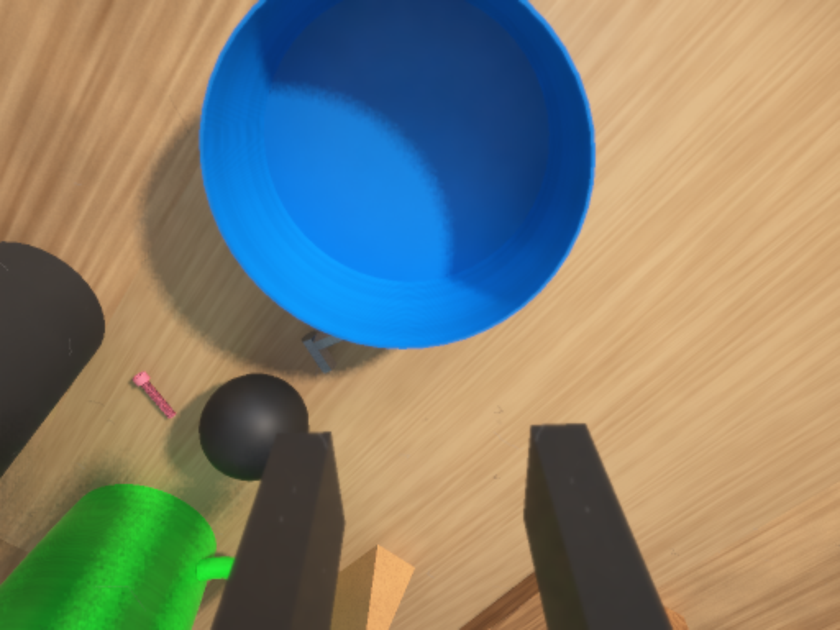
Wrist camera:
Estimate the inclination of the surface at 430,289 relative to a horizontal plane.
79°
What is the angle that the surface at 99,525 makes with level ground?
85°
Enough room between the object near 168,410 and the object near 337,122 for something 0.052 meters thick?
Yes
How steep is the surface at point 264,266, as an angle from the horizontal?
87°
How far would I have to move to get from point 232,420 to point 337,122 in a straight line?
0.113 meters
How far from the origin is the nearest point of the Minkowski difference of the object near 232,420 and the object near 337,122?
0.050 meters
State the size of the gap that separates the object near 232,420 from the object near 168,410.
0.027 meters
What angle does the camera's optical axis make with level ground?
61°
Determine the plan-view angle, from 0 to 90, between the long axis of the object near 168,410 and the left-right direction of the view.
66°
